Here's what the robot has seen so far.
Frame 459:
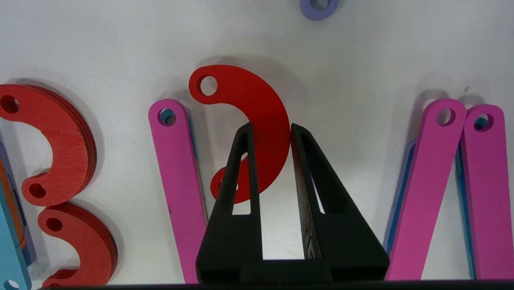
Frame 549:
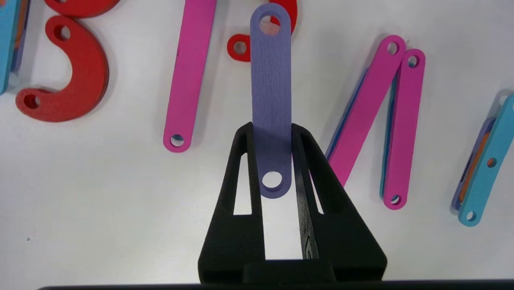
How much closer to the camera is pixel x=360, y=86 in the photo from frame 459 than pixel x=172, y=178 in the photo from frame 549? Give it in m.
0.064 metres.
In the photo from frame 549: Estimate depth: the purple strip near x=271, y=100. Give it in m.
0.120 metres.
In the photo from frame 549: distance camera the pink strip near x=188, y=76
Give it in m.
0.180 metres.
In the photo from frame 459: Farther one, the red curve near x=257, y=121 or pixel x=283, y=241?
Pixel x=283, y=241.
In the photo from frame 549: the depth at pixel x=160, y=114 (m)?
0.191 metres.
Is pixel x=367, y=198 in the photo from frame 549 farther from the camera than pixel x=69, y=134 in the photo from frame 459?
Yes.
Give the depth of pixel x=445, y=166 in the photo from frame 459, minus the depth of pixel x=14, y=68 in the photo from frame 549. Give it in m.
-0.034 metres.
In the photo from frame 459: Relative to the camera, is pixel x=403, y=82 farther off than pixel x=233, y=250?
Yes.
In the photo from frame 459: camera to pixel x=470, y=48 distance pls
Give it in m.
0.131 metres.
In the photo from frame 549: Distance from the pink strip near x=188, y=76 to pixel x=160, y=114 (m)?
0.036 metres.
